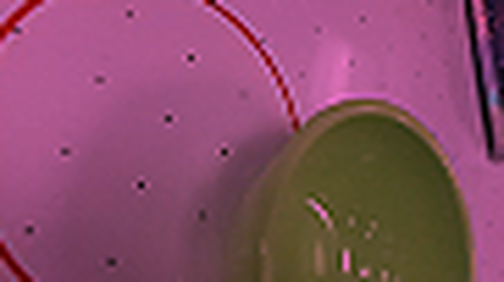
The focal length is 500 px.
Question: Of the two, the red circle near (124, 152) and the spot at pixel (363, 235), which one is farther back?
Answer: The spot at pixel (363, 235) lies farther out.

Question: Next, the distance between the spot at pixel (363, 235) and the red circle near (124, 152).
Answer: It comes to 4.1in.

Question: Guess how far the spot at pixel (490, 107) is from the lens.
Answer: It's about 12.6in away.

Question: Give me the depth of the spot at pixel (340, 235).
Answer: Roughly 8.3in from the viewpoint.

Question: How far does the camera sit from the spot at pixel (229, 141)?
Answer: The spot at pixel (229, 141) sits about 7.7in away.

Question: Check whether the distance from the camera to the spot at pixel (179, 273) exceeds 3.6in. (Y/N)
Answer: Y.

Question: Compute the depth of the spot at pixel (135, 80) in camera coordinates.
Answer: Its depth is about 6.9in.

